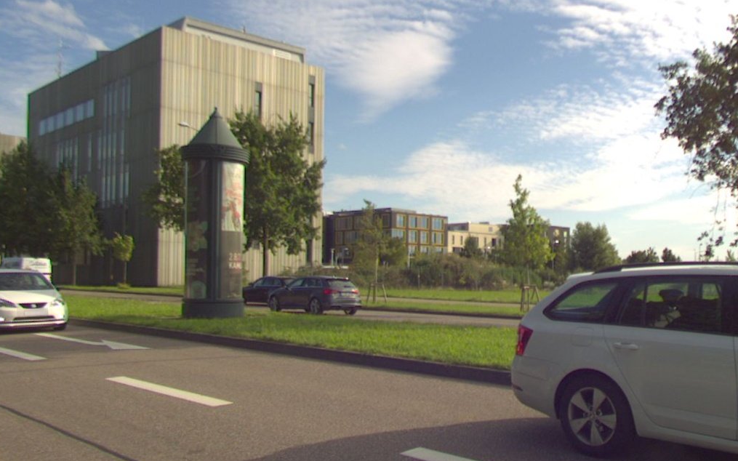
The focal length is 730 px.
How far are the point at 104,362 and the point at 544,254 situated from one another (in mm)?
18392

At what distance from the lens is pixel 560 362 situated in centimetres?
547

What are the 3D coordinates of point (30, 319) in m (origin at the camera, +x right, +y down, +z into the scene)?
(-7.79, 2.05, 18.36)

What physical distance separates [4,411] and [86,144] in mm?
82040

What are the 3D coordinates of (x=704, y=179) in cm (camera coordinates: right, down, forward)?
(1127, -170, 2312)

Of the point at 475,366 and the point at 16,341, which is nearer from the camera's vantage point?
the point at 475,366

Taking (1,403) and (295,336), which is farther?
(295,336)

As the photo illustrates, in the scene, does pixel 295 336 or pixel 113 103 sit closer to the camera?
pixel 295 336

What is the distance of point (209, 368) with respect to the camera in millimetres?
11693

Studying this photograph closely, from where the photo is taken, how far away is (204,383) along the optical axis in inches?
392

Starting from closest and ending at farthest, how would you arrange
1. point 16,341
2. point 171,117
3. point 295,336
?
point 295,336 → point 16,341 → point 171,117

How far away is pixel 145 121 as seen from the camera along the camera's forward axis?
73.5 meters

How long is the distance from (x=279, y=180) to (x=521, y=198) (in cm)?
1841

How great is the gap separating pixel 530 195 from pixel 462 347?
58.5 feet

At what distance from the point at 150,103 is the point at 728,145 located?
60.3 meters

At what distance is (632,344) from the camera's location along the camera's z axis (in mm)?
5028

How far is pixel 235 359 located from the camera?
1251cm

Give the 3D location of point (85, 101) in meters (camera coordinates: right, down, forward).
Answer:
(-30.48, -13.66, 86.09)

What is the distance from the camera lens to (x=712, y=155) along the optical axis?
71.7ft

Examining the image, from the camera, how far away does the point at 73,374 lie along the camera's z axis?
11142mm

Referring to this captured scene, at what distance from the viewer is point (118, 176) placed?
255 feet

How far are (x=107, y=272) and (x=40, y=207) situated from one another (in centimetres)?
995

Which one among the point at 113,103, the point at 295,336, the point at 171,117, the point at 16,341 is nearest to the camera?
the point at 295,336
